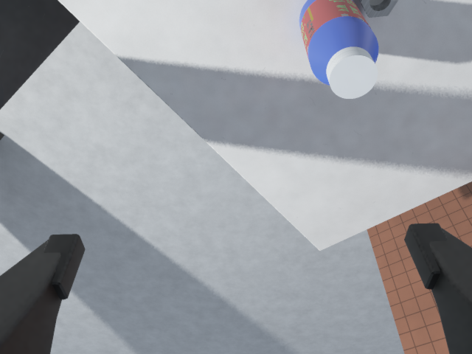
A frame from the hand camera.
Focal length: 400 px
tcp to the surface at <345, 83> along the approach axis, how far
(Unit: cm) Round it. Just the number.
15
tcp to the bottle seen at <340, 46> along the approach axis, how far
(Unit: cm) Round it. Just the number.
17
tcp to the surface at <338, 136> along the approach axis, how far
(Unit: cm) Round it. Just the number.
26
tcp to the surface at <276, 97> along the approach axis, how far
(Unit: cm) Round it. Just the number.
26
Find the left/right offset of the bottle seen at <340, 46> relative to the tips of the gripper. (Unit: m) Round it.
right: 0.07
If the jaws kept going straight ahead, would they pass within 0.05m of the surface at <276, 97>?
nope
